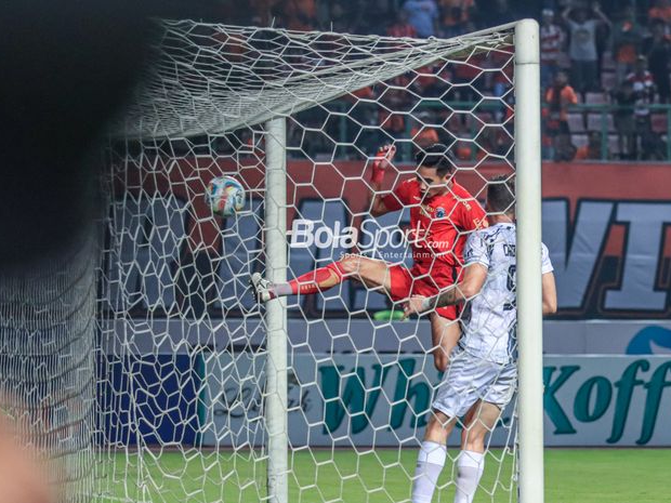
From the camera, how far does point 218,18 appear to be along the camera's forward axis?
49.3 inches

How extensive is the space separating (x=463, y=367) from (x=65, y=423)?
235cm

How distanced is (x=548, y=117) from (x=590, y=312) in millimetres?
2424

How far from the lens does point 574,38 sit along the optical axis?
104ft

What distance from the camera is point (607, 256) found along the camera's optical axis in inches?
1089

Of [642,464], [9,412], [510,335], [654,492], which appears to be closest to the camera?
[9,412]

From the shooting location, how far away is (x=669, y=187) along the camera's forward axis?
27963 millimetres

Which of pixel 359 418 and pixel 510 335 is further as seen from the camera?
pixel 359 418

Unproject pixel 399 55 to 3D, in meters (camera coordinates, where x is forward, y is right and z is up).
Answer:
(9.60, 0.25, 0.76)

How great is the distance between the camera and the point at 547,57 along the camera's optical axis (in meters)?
31.3

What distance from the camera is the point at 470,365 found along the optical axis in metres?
10.8

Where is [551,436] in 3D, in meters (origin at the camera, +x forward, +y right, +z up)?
(21.13, 1.84, -1.58)

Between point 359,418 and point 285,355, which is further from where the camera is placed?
point 359,418

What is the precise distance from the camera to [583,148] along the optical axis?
1117 inches

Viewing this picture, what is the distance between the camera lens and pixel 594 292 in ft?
90.8

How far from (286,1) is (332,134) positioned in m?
3.37

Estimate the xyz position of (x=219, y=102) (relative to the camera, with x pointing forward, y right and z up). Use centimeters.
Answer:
(1170, -55, 71)

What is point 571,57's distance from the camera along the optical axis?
1236 inches

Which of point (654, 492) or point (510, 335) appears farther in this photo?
point (654, 492)

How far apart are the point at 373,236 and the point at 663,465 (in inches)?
261

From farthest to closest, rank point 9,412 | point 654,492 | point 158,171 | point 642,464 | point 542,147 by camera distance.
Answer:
point 542,147
point 642,464
point 654,492
point 158,171
point 9,412

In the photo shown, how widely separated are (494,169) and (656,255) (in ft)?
8.86

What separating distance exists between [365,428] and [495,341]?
32.9 feet
